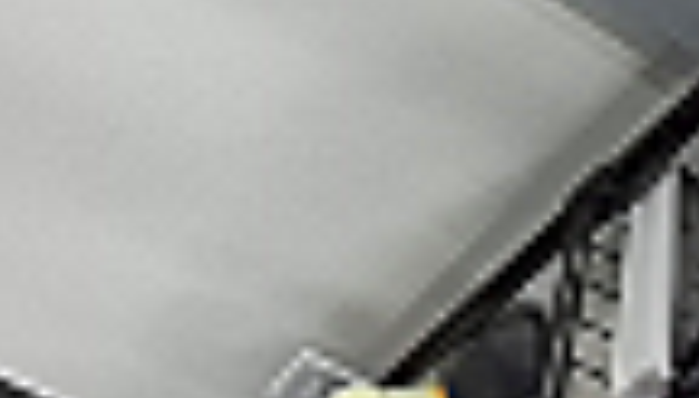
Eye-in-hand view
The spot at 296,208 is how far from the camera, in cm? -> 78.8 cm
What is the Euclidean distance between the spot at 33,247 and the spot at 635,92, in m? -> 0.675 m
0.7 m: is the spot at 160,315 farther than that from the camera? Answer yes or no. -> yes
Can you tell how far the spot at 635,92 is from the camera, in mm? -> 588 mm
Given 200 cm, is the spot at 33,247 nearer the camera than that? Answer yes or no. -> yes
